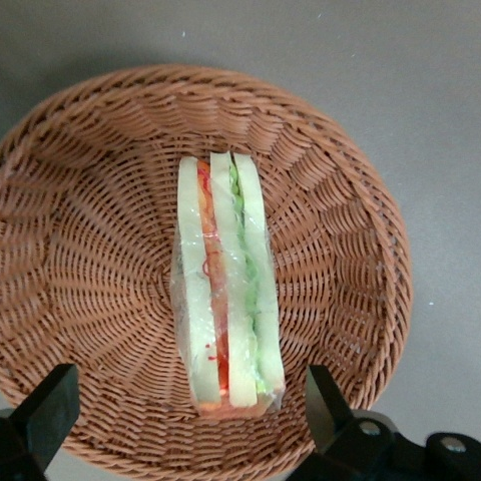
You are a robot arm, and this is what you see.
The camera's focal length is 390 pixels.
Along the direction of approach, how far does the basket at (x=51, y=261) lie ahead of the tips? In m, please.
approx. 0.133 m

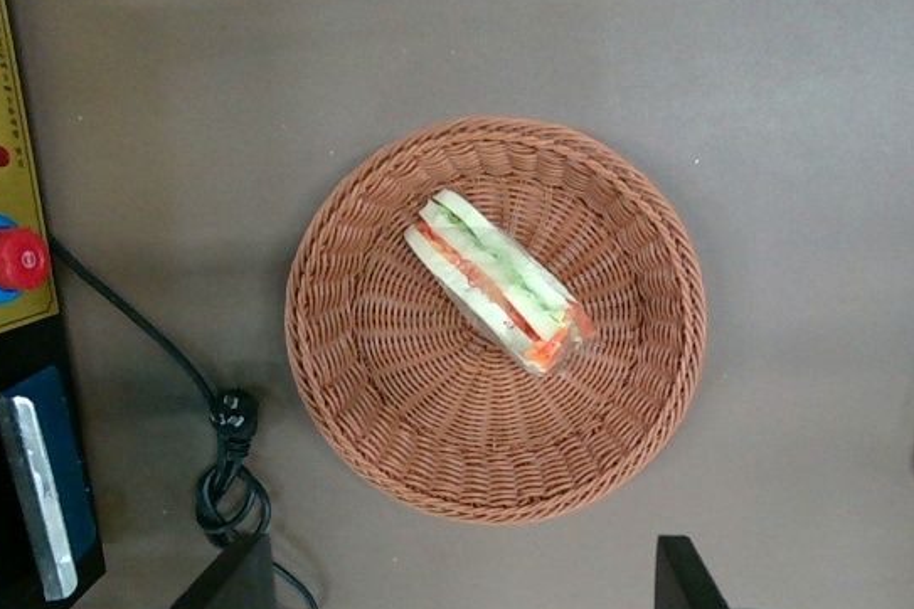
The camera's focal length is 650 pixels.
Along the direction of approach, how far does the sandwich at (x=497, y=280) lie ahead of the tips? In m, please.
approx. 0.249 m

